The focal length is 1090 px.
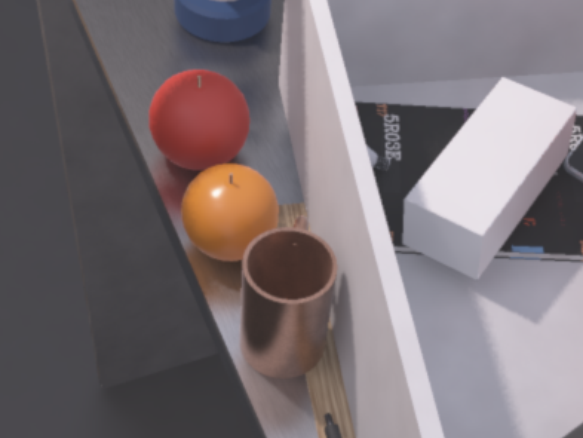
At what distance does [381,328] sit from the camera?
2.166 feet

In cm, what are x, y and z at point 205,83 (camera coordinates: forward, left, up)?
(88.1, 6.8, 10.7)

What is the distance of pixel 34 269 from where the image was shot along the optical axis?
1.998 meters

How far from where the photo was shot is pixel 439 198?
826 mm

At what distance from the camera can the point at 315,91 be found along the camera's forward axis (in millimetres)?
816

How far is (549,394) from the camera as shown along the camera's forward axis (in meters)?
0.802

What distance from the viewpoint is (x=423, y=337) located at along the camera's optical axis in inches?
32.55

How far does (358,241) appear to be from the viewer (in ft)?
2.324

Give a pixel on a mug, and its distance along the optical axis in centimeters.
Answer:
[281, 324], 74.4 centimeters

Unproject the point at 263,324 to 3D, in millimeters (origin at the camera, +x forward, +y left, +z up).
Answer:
(752, 20, -73)

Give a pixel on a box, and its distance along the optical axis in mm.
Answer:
(487, 177), 836 mm

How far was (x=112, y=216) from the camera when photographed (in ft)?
4.979
